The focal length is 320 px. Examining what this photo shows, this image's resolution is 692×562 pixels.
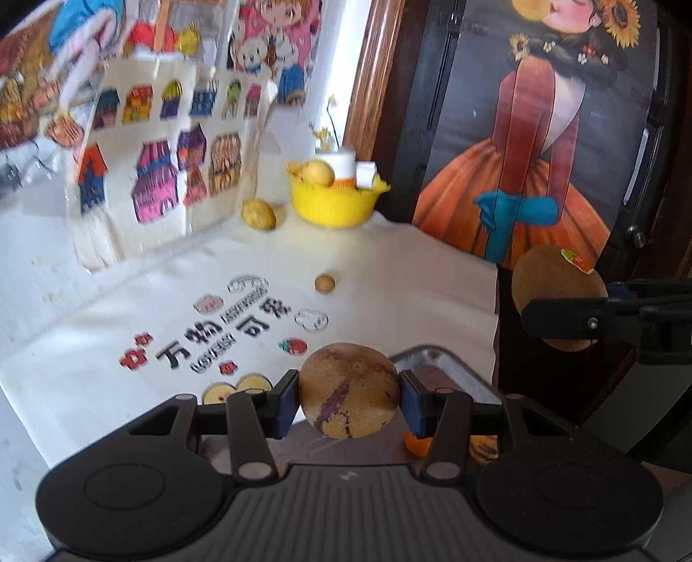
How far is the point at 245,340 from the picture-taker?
1.138ft

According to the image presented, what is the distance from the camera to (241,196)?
54.8 cm

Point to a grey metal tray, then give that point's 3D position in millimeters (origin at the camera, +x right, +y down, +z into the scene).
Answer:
[437, 372], at (101, 83, 353)

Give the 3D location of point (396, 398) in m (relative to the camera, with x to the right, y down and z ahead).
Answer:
(0.020, 0.042, 0.133)

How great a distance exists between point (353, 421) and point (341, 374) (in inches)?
0.82

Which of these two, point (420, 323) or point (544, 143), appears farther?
point (544, 143)

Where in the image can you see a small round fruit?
[325, 283]

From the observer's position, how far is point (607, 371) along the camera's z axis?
72.5 cm

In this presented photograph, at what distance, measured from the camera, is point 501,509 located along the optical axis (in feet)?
0.148

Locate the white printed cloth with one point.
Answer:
[389, 277]

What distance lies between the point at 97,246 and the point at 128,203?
0.072 meters

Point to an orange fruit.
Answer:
(418,445)

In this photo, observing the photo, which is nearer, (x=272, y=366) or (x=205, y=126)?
(x=272, y=366)

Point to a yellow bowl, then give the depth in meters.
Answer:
(331, 203), 0.585 meters

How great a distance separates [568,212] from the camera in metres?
0.747

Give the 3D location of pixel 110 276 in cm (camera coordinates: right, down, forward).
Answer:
(-32.2, -3.2, 34.6)

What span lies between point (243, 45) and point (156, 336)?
45.2cm

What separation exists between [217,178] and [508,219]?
2.538ft

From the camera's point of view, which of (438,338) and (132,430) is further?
(438,338)

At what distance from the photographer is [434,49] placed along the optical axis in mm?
673

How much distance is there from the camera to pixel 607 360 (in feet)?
2.445

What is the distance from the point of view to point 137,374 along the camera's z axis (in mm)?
268

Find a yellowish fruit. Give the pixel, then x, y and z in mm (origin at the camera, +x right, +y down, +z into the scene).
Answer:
[258,214], at (-167, -158, 563)
